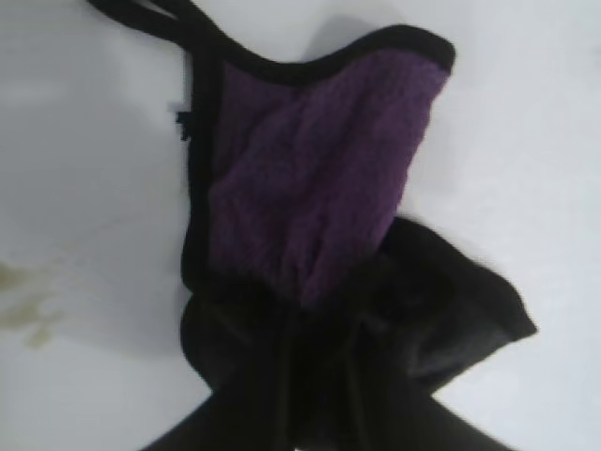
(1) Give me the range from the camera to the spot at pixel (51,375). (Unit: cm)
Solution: Looks like 16.3 centimetres.
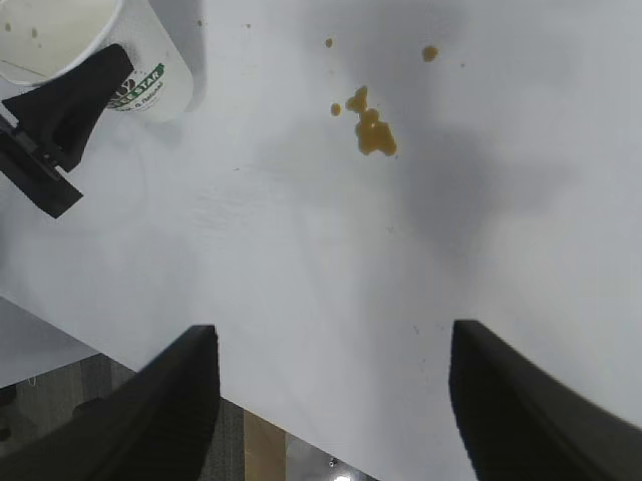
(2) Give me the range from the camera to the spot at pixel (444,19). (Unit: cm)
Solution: Looks like 31.0 centimetres.
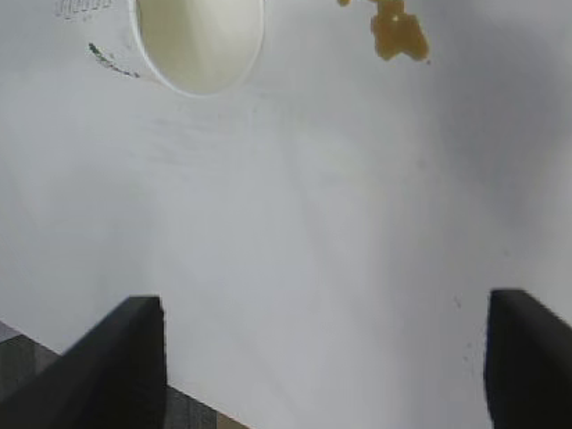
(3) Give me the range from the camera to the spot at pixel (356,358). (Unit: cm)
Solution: Looks like 37.3 centimetres.
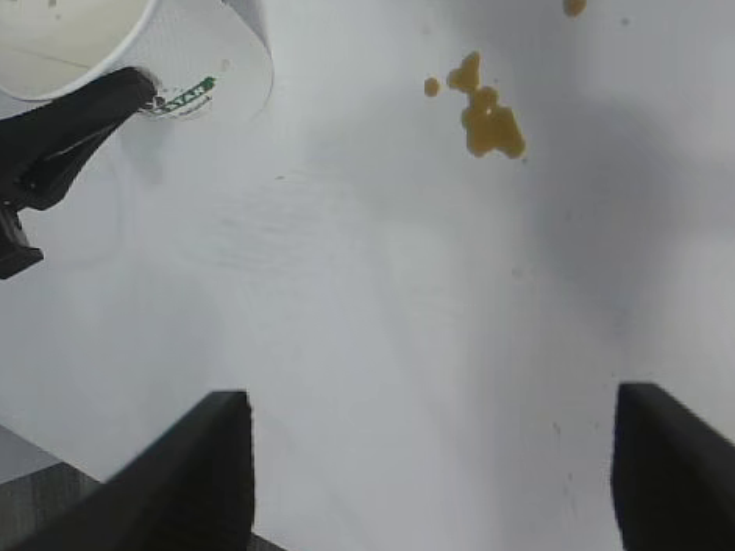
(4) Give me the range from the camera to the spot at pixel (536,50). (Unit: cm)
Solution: Looks like 32.6 centimetres.
